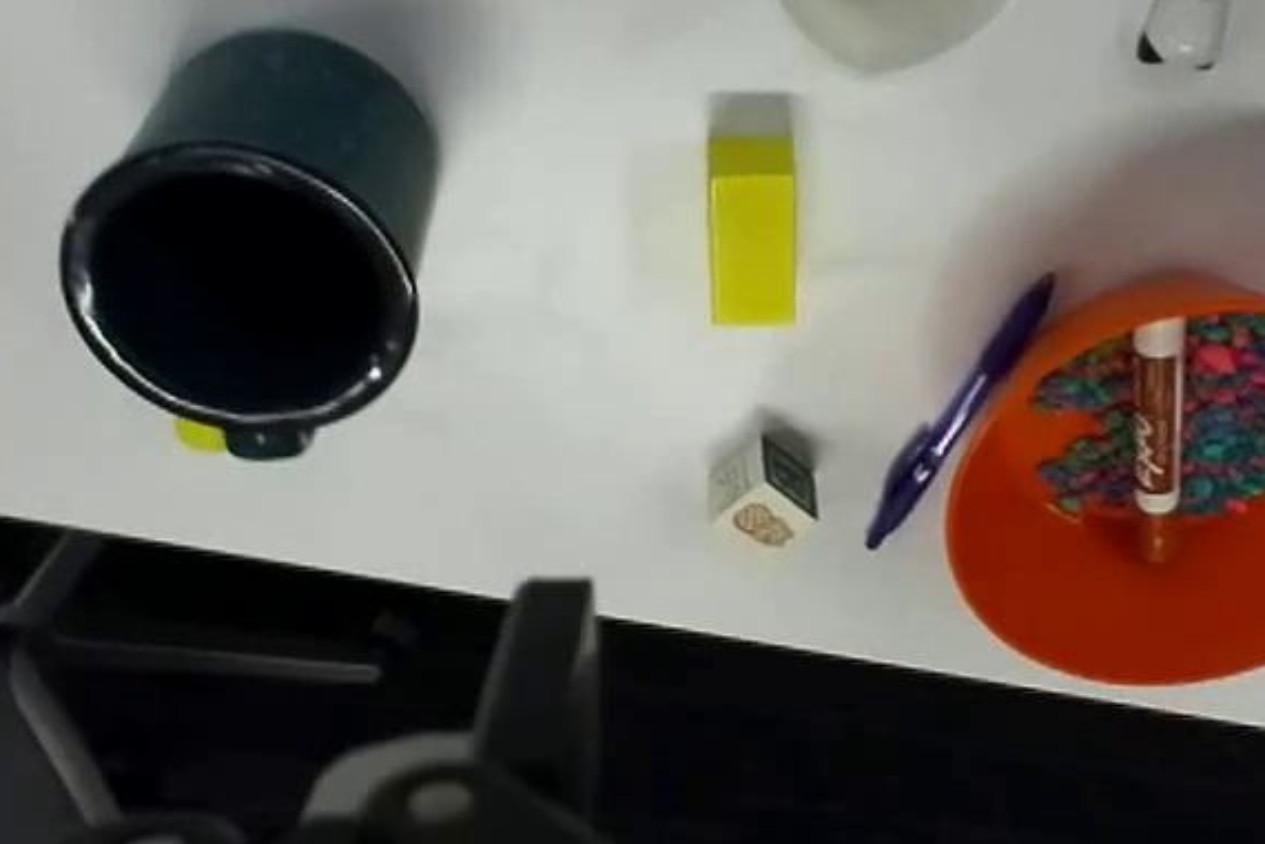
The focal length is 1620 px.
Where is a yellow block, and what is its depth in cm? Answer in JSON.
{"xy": [749, 235], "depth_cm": 54.6}
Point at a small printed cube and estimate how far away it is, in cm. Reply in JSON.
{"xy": [767, 486], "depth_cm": 60.8}
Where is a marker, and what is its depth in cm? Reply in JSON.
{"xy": [1157, 404], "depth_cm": 59.6}
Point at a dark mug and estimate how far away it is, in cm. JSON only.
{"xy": [335, 122], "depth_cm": 48.5}
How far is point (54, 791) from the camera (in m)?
1.09
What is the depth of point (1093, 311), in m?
0.57
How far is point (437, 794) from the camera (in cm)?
11.4
